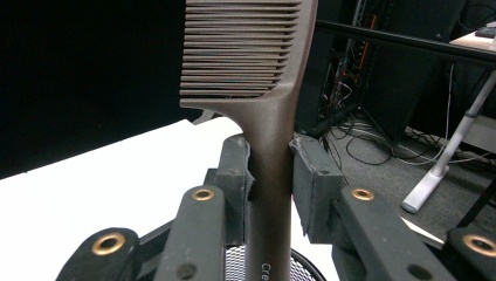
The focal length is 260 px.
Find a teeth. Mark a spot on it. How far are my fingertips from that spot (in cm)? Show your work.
Where the fingertips would meet: pixel (267, 155), depth ≈ 11.2 cm
Teeth: pixel (238, 31), depth ≈ 9.3 cm
Forward = object depth - fingertip depth = 9.3 - 11.2 = -1.9 cm
Right of the fingertips ≈ -1.2 cm
Down from the fingertips ≈ -4.7 cm
Straight-line distance = sqrt(forward^2 + right^2 + down^2) = sqrt((-1.9)^2 + (-1.2)^2 + (-4.7)^2) = 5.2 cm
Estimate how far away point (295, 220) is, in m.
0.30
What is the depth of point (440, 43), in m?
0.70
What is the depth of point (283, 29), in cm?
9.2
